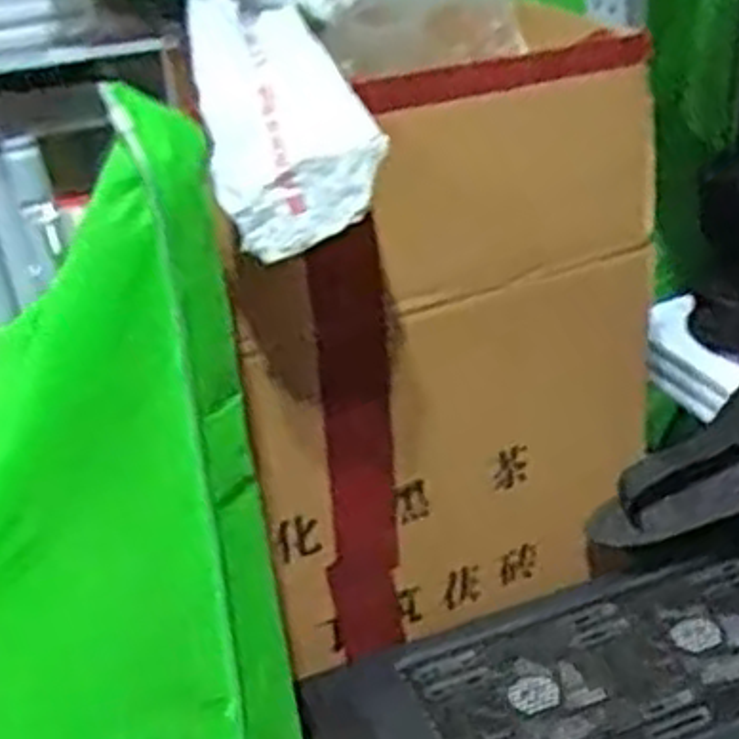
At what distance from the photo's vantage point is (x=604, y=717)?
78.1cm

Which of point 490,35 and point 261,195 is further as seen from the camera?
point 490,35

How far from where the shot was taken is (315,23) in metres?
0.813

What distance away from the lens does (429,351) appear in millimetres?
805

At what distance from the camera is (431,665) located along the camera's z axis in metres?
0.840

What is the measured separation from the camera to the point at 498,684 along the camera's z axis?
82.8 cm

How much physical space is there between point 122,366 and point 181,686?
0.690ft

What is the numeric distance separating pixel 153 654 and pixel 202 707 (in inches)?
2.07

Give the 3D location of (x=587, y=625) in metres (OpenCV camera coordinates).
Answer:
(0.161, 0.190, 0.867)

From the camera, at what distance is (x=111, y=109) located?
620mm

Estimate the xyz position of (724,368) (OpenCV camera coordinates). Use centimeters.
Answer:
(30.0, -0.1, 98.8)

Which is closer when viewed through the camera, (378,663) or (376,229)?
(376,229)

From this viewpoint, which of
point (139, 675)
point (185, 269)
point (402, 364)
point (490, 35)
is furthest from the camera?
point (490, 35)

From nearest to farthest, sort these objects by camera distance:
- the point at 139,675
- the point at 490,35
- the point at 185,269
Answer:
the point at 185,269, the point at 139,675, the point at 490,35

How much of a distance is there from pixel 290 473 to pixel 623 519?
0.271 metres

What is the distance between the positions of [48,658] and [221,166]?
0.970ft

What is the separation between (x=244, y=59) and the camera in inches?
28.09

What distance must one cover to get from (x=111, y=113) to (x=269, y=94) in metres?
0.092

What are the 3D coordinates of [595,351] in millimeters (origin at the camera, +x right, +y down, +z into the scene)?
(164, -13, 859)

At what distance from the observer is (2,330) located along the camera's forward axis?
2.136 feet

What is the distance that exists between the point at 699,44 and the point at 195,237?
57.6cm

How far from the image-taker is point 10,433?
0.654 meters

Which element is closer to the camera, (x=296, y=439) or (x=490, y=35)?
(x=296, y=439)
